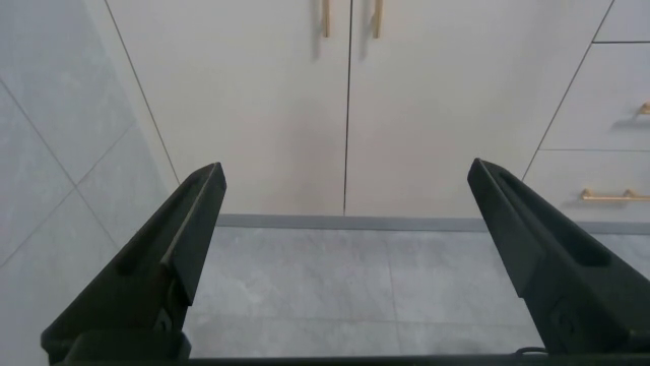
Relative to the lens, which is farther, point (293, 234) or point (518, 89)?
point (293, 234)

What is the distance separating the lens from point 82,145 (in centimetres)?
52.2

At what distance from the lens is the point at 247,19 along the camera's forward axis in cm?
53.7

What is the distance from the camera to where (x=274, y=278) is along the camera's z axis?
868 mm

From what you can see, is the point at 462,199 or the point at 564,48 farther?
the point at 462,199

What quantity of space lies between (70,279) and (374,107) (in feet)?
1.926

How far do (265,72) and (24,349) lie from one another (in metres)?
0.536

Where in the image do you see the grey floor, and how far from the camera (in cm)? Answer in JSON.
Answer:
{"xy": [336, 295], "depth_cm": 83.1}

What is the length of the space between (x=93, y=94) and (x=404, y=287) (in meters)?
0.784

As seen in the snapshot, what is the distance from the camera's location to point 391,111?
64.8 centimetres

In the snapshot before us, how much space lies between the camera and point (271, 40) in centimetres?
55.8

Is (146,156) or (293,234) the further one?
(293,234)

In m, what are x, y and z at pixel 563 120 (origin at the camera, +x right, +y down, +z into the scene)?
(0.481, -0.129, 0.648)

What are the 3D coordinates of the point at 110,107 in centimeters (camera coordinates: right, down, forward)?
(-38.5, -14.0, 58.7)

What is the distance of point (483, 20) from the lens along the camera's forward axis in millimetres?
526

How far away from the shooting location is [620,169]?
73.4 cm

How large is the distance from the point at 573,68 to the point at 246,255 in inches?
33.43

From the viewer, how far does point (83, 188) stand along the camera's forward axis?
1.721ft
